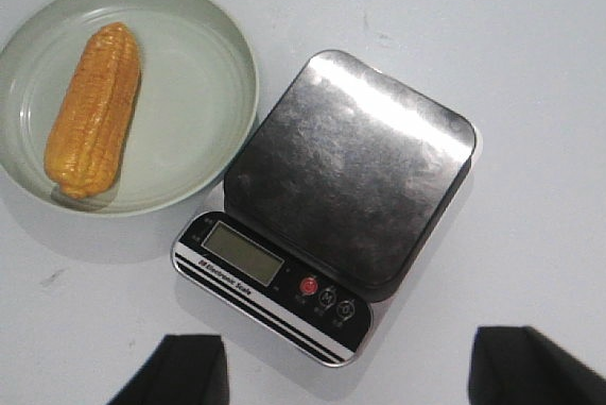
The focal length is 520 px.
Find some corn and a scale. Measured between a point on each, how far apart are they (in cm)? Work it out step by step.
Corn: at (93, 105), depth ≈ 35.7 cm
Scale: at (350, 169), depth ≈ 35.5 cm
Difference in the image plane ≈ 17.9 cm
Depth difference = 35.7 - 35.5 = 0.2 cm
Total distance = √(difference in the image plane² + depth difference²) = √(17.9² + 0.2²) = 17.9 cm
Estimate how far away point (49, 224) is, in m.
0.38
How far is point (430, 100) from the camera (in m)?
0.37
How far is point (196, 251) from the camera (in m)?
0.35
